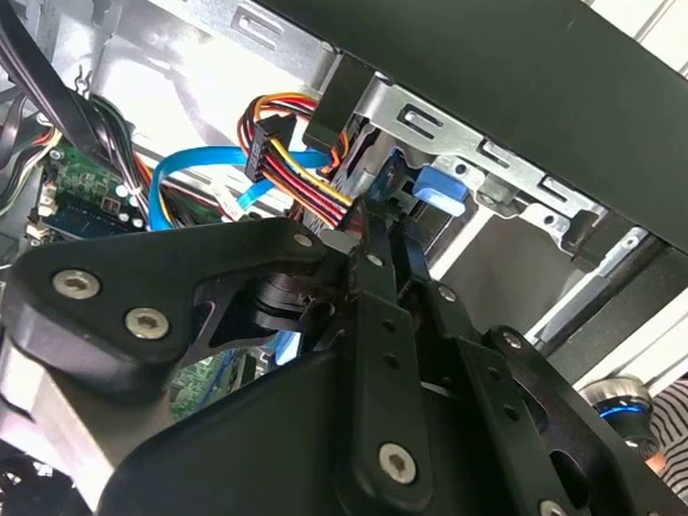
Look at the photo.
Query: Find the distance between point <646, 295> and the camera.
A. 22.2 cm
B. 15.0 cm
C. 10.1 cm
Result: B
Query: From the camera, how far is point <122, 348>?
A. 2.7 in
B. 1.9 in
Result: A
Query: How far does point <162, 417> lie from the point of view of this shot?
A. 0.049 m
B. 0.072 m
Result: B
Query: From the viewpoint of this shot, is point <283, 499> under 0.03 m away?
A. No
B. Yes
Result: A
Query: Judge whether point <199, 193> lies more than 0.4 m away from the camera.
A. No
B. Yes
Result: A
